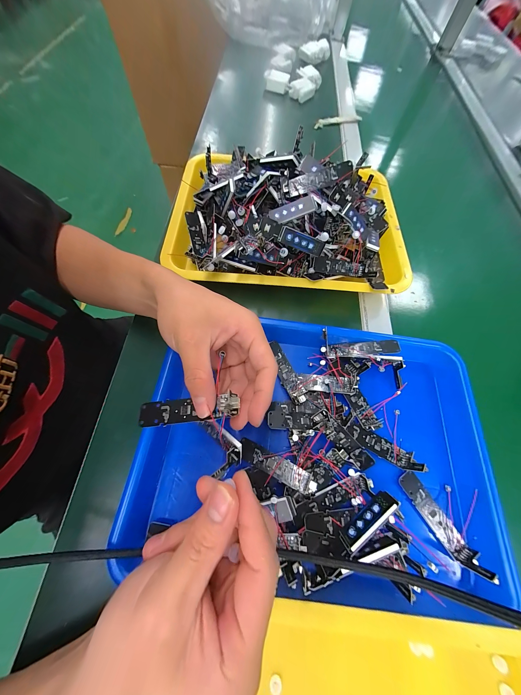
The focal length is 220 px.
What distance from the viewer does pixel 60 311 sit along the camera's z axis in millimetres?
260

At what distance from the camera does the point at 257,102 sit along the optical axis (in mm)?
641

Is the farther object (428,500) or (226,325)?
(428,500)

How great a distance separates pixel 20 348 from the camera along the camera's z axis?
0.765 ft

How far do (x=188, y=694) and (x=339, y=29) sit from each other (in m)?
1.391

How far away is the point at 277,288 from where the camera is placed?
32.0 cm

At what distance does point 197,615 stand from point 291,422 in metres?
0.145

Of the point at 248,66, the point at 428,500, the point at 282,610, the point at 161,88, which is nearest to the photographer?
the point at 282,610

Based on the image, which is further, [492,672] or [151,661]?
[492,672]

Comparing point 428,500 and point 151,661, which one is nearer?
point 151,661

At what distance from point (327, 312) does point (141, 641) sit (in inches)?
13.20

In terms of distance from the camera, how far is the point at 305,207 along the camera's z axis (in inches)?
9.69

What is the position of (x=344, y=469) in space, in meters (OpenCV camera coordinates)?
(0.080, 0.117, 0.214)

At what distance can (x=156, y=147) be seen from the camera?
0.951 meters

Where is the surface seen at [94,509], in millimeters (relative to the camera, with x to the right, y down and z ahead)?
(-157, 153, 211)

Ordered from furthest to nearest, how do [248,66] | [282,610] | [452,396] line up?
[248,66]
[452,396]
[282,610]

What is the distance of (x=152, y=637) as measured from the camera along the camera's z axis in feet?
0.317

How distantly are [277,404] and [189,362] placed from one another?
0.119 meters

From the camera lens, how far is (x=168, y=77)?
2.485 feet

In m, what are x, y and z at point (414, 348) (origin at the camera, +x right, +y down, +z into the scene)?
(0.182, 0.001, 0.264)

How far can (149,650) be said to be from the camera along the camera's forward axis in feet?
0.315

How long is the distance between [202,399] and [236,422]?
32 mm

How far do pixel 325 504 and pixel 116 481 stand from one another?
0.206 meters
